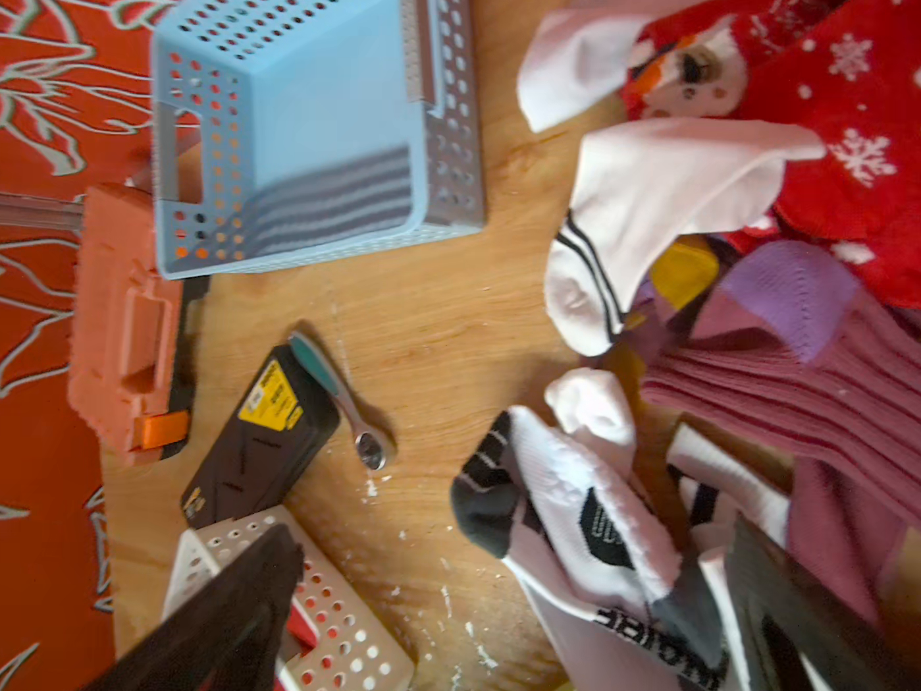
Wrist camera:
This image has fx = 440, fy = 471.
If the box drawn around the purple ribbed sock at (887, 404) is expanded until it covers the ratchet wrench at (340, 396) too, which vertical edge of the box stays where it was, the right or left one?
Right.

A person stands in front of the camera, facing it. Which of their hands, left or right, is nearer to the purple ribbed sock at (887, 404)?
Left.

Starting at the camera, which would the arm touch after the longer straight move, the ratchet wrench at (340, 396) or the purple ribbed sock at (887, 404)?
The ratchet wrench.

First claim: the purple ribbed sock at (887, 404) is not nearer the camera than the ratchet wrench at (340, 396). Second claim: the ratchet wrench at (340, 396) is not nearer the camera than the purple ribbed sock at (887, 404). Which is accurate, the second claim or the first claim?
The second claim.

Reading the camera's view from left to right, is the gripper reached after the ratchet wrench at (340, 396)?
Yes.

